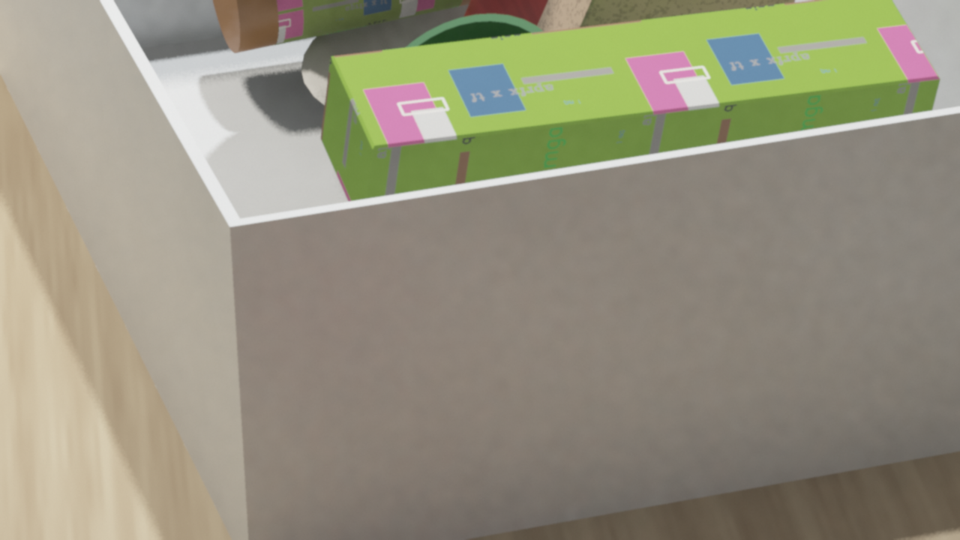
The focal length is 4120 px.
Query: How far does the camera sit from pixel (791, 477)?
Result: 1.30 meters.
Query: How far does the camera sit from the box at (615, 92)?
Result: 1.28 meters.
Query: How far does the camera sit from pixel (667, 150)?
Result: 1.29 meters.
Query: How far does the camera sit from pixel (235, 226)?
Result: 1.21 meters.
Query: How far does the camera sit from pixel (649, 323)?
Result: 1.26 meters.
